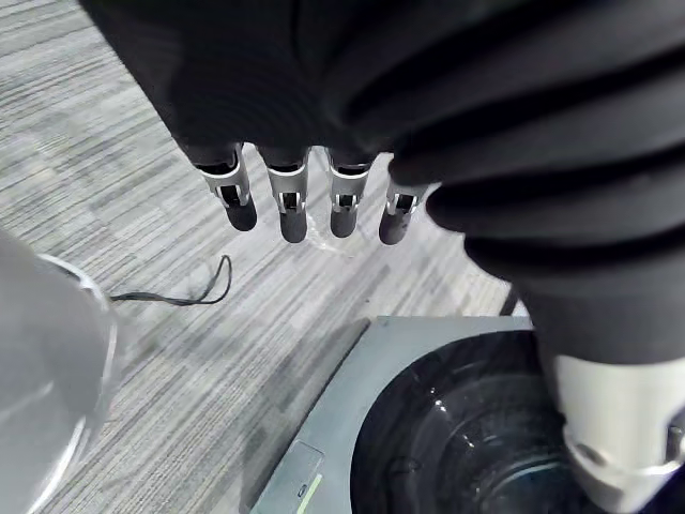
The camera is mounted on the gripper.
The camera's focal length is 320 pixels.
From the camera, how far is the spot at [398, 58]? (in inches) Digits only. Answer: 2.3
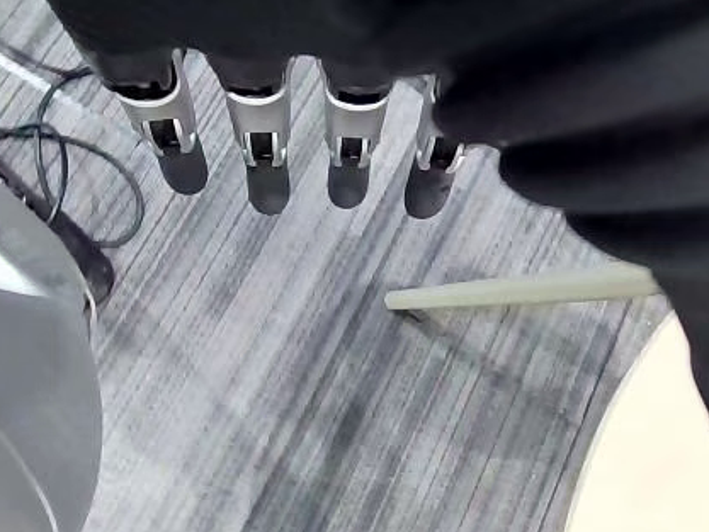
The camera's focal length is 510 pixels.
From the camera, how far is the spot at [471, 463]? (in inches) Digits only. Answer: 27.9
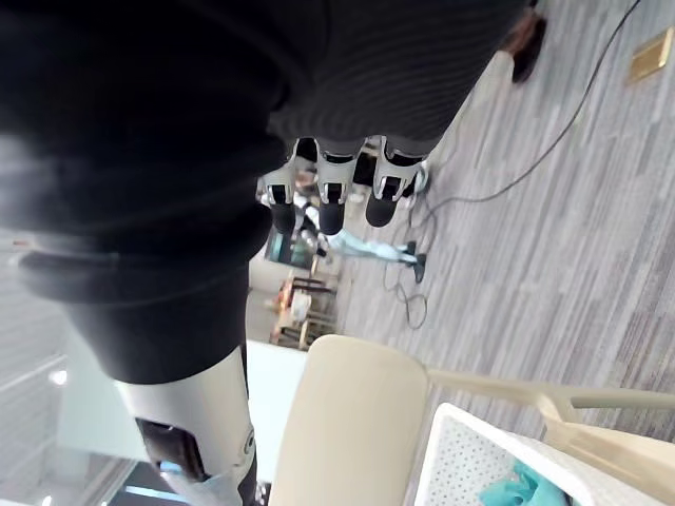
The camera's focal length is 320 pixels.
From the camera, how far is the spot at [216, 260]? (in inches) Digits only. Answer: 2.2
